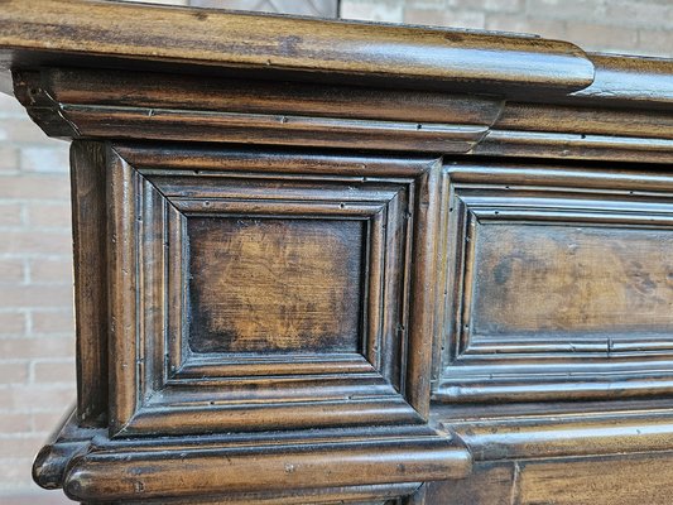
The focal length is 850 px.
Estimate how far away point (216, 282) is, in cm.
44.2
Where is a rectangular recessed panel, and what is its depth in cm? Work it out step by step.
Position in the image: (275, 284)
Opposite edges: (190, 284), (361, 285)
Apparent size = sqrt((361 - 190)**2 + (285 - 284)**2) = 171 px
Actual size ~ 9.0 cm
Distance from the camera = focal length * actual size / apparent size = 850 * 9.0 / 171 = 44.7 cm
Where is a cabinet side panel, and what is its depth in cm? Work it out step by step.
Position in the image: (91, 278)
Opposite edges: (86, 142), (94, 424)
Apparent size = sqrt((94 - 86)**2 + (424 - 142)**2) = 282 px
Actual size ~ 14.8 cm
Distance from the camera = focal length * actual size / apparent size = 850 * 14.8 / 282 = 44.6 cm
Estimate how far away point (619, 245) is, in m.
0.493
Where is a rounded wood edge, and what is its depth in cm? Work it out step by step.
Position in the image: (260, 467)
Opposite edges: (63, 482), (469, 456)
Apparent size = sqrt((469 - 63)**2 + (482 - 456)**2) = 407 px
Actual size ~ 20.9 cm
Distance from the camera = focal length * actual size / apparent size = 850 * 20.9 / 407 = 43.6 cm
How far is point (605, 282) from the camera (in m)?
0.493
